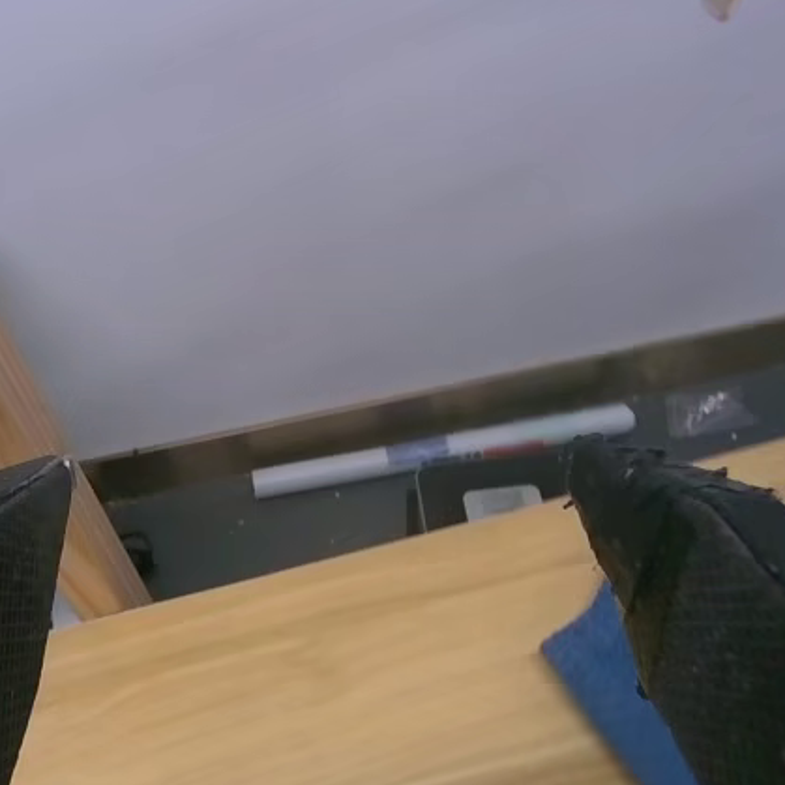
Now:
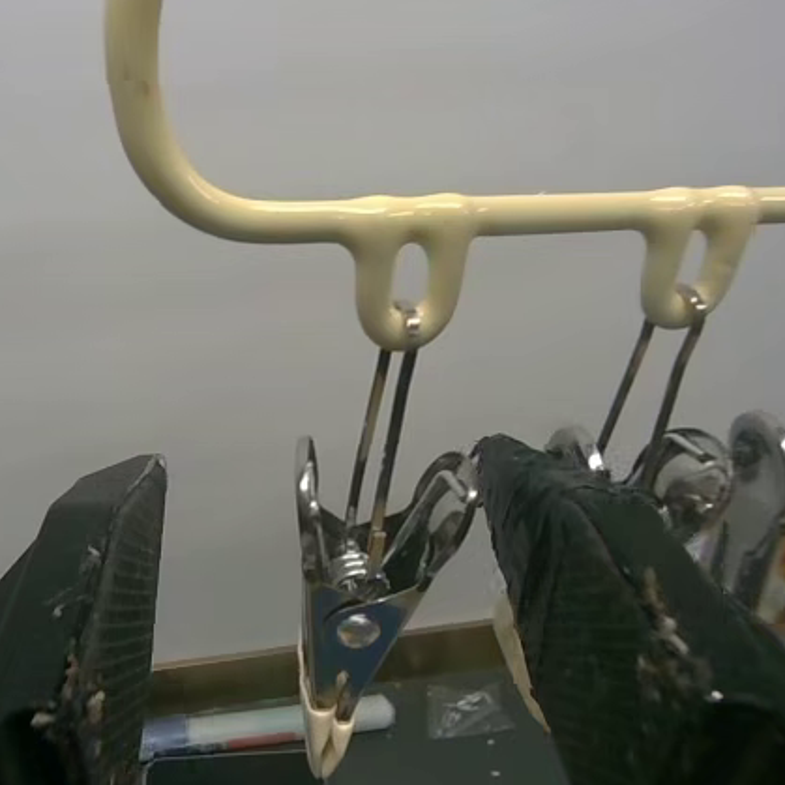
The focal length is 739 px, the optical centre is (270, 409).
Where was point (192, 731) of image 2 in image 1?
[452, 444]
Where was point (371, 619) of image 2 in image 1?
moved
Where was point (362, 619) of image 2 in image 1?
moved
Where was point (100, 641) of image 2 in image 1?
on the gripper
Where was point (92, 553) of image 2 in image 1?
on the gripper
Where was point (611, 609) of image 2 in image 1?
on the gripper
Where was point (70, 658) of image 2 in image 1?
on the gripper
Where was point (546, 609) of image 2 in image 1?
on the gripper
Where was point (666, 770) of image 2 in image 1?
on the gripper
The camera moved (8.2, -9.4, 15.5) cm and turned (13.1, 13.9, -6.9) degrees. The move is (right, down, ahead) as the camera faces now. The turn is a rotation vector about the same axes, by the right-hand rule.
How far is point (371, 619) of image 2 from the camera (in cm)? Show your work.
Same point in image 1: it moved, so can't triangulate
Estimated depth ≈ 16.5 cm
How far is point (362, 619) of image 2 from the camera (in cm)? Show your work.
Same point in image 1: it moved, so can't triangulate
Estimated depth ≈ 16.4 cm
